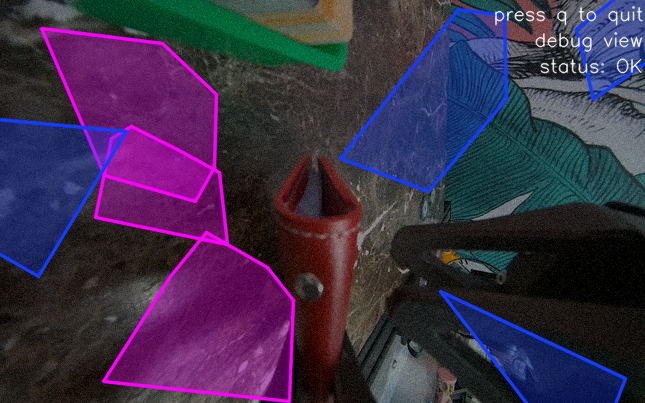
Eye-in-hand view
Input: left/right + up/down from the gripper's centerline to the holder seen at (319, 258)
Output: right: 0.1 centimetres / up: 5.2 centimetres
